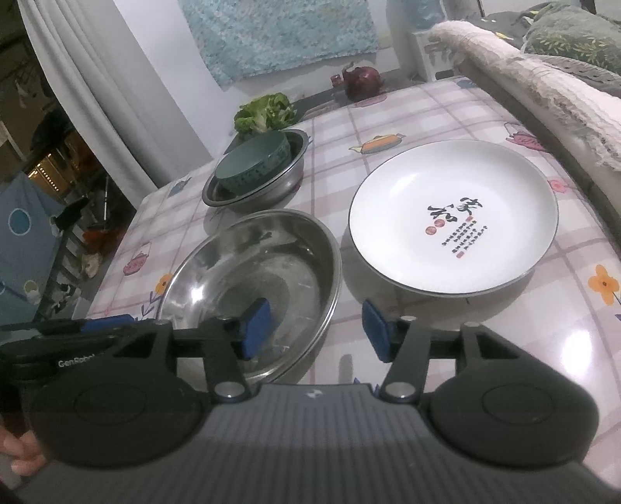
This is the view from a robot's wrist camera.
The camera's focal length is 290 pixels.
Q1. Say the depth of the point at x=553, y=263. In mm, please. Roughly is fine. Reply in plain English.
A1. Looks like 175 mm.

Q2. Which is at less depth: the point at x=314, y=411 or the point at x=295, y=172? Reply in plain English.
A2. Should be the point at x=314, y=411.

Q3. What's the z-distance of the point at x=395, y=25 from the camera? In mm, please. Roughly is fine. Reply in plain English.
A3. Somewhere near 1564 mm.

Q4. What's the distance to the point at x=123, y=60 from the camera position? In mm, please. Roughly is fine. Reply in plain English.
A4. About 1257 mm.

Q5. Please report the distance between the lens and the point at x=301, y=204. In mm, please. Roughly is fine. Reply in plain English.
A5. Around 362 mm.

Q6. Tell me the distance from the viewpoint to the point at x=78, y=249. In mm, please. Roughly is fine. Reply in plain English.
A6. 1939 mm, roughly.

Q7. Straight-line distance, the point at x=301, y=204 to the point at x=295, y=172? In mm, please. Roughly is fine. Reply in plain English.
A7. That's roughly 43 mm.

